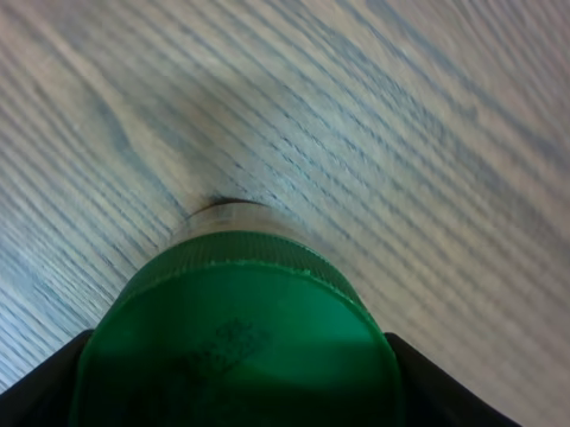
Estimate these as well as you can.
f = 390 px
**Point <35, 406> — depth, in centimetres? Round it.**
roughly 6 cm

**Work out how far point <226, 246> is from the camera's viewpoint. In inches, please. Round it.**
roughly 3 in

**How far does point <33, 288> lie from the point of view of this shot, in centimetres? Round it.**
roughly 14 cm

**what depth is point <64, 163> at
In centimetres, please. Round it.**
roughly 14 cm

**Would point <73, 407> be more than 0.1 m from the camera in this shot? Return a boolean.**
false

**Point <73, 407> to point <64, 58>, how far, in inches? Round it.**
roughly 5 in

